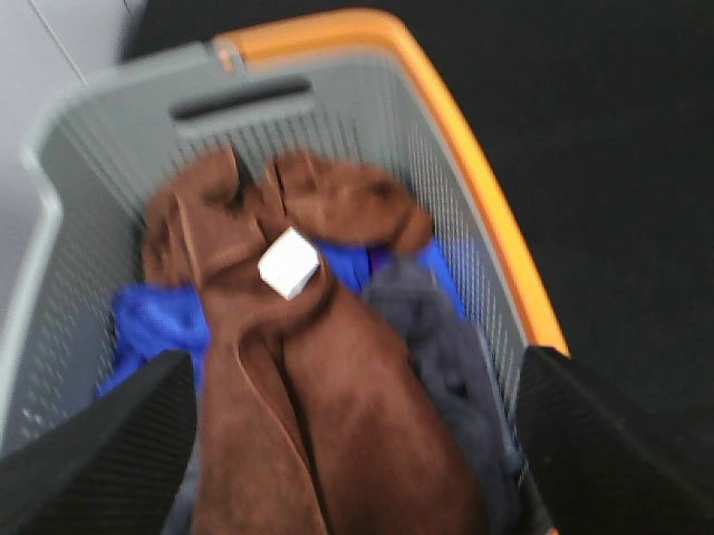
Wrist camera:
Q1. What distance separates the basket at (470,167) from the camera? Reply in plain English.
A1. The basket at (470,167) is at a depth of 0.281 m.

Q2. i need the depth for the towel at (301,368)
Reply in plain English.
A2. The z-distance from the camera to the towel at (301,368) is 0.333 m.

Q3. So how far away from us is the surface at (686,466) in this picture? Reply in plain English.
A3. The depth of the surface at (686,466) is 0.073 m.

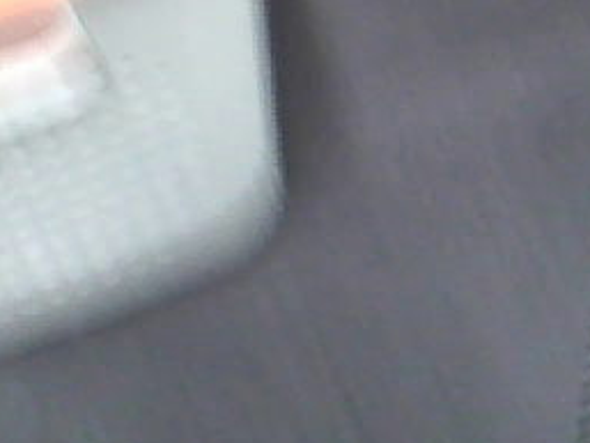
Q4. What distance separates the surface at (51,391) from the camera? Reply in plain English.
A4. The surface at (51,391) is at a depth of 0.418 m.

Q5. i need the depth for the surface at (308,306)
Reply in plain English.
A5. The z-distance from the camera to the surface at (308,306) is 0.429 m.

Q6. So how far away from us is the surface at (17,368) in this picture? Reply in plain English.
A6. The depth of the surface at (17,368) is 0.424 m.

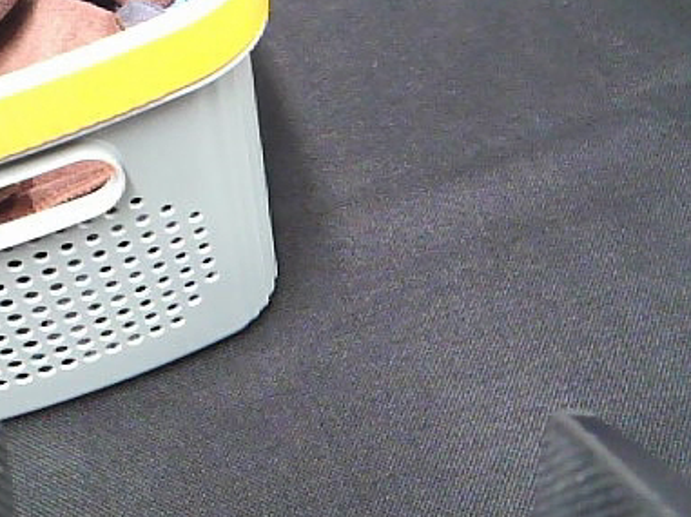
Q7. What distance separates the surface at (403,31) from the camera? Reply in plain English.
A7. The surface at (403,31) is at a depth of 0.586 m.

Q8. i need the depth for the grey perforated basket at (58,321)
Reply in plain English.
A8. The z-distance from the camera to the grey perforated basket at (58,321) is 0.372 m.

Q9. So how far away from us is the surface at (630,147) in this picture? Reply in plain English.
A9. The depth of the surface at (630,147) is 0.506 m.

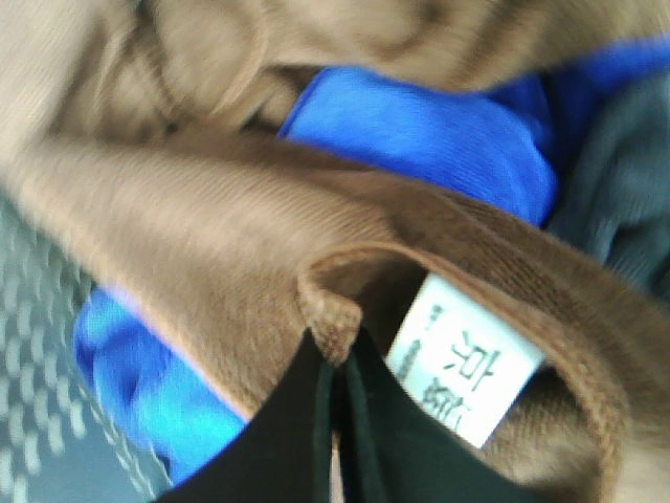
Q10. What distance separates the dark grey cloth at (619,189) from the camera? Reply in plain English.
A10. The dark grey cloth at (619,189) is at a depth of 0.150 m.

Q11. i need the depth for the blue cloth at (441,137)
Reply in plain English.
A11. The z-distance from the camera to the blue cloth at (441,137) is 0.160 m.

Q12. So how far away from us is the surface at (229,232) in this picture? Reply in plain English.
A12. The depth of the surface at (229,232) is 0.133 m.

